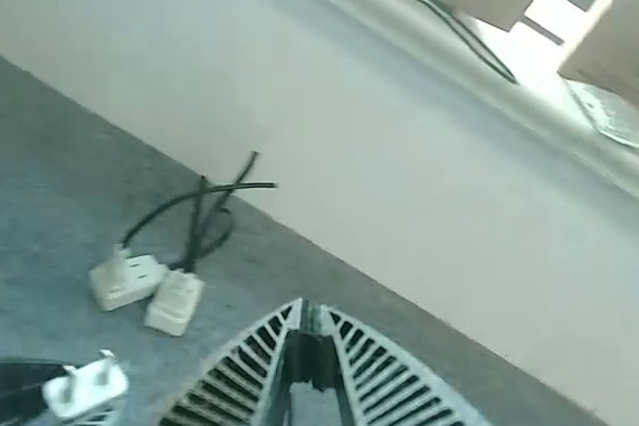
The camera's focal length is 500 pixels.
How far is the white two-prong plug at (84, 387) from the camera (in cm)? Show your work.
Real size: about 1.6 cm
Edge pixels: (75, 368), (94, 407)
Size in pixels = sqrt((94 - 75)^2 + (407 - 368)^2) = 43 px
Depth = focal length * real size / size in pixels = 500 * 1.6 / 43 = 18.6 cm
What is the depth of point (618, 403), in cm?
51.2
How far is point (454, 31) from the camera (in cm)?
37.3
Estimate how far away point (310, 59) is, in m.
0.430
